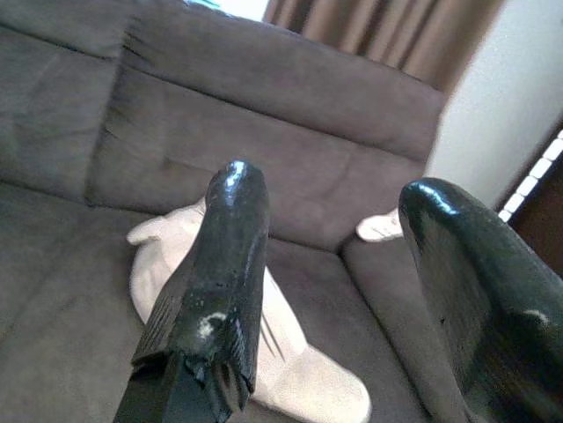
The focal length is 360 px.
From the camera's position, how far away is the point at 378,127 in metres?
0.947

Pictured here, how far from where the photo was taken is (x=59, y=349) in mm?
457

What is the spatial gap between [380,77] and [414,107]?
129 mm

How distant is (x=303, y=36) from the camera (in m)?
0.889

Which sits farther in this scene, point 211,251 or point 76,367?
point 76,367

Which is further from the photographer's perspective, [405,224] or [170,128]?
[170,128]

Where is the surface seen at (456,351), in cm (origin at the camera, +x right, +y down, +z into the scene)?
(3.5, 2.8, 7.1)

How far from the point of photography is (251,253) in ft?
0.220

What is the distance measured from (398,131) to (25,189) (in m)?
0.921

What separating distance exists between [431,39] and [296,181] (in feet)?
1.896

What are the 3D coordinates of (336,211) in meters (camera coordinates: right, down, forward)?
(0.144, 0.006, 0.948)

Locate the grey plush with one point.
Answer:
(274, 327)

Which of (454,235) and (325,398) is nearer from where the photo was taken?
(454,235)

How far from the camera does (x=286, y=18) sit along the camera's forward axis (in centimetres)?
98.1

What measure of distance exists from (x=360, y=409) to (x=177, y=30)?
2.775ft

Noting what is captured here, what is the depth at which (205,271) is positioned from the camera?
6.1 centimetres

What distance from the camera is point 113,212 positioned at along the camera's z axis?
0.816m

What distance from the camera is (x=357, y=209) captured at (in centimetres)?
96.5
